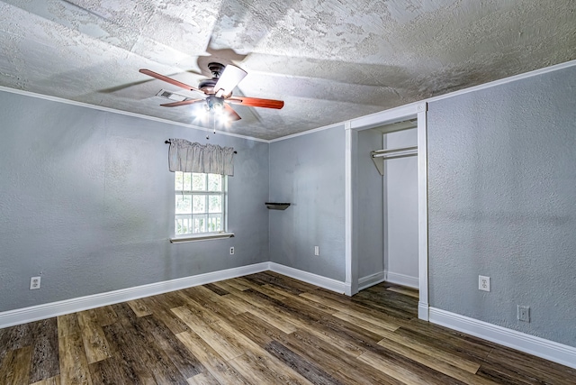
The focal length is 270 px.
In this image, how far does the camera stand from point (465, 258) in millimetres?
2760

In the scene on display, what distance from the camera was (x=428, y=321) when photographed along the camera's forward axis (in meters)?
2.97

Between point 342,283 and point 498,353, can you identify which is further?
point 342,283

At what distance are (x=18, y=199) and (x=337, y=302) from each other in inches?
149

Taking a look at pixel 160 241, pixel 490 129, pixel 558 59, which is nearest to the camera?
pixel 558 59

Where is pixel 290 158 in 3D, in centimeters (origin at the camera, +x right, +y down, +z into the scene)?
(4, -60, 479)

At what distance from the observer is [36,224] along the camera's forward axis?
3.01m

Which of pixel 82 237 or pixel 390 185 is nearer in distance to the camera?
pixel 82 237

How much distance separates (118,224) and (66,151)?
103 centimetres

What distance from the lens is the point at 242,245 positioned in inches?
188

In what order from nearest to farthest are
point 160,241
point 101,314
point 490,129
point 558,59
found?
point 558,59 → point 490,129 → point 101,314 → point 160,241

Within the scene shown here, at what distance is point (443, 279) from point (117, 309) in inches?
146

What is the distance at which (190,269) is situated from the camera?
13.6 feet

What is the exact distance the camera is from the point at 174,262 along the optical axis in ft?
13.1

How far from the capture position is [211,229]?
4.49 m

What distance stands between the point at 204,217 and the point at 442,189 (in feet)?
11.0

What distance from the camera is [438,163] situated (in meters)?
2.96

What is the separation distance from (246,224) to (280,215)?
2.07 ft

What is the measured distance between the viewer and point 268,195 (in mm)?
5195

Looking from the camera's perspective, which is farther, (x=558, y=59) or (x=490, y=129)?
(x=490, y=129)

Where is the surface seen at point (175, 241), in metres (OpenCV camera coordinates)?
(-1.64, 0.70, 3.98)

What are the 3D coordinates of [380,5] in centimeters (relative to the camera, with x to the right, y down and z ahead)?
(53, -108, 159)

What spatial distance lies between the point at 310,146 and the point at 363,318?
102 inches
